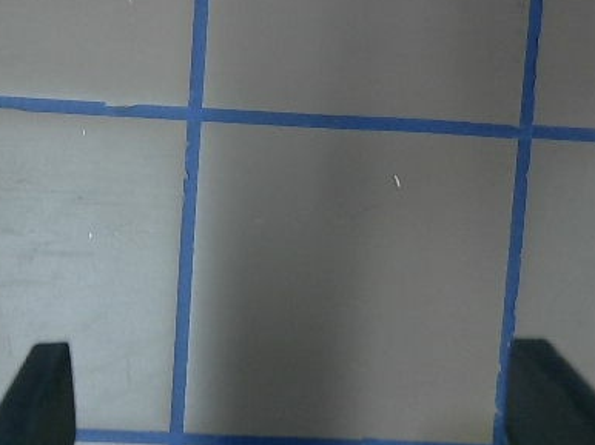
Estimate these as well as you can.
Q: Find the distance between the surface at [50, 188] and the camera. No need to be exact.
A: Seen from the camera, the surface at [50, 188] lies at a depth of 50 centimeters.
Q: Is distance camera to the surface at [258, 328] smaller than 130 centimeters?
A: yes
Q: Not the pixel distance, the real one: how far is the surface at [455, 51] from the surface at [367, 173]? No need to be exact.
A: Measured point to point, the surface at [455, 51] and the surface at [367, 173] are 11 centimeters apart.
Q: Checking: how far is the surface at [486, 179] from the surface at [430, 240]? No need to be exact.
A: The distance of the surface at [486, 179] from the surface at [430, 240] is about 6 centimeters.
